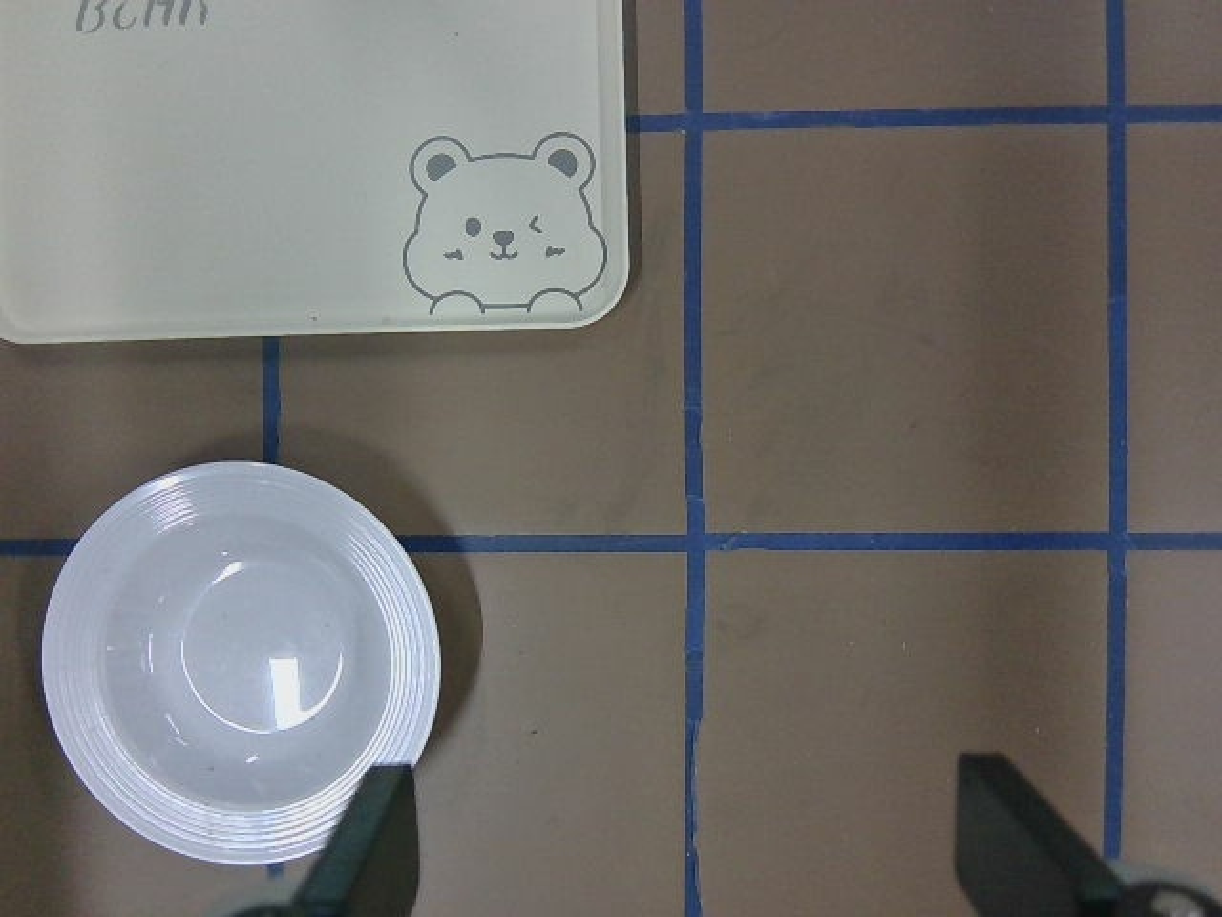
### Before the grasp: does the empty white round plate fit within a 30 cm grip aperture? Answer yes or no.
yes

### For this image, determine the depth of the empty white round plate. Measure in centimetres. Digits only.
51.1

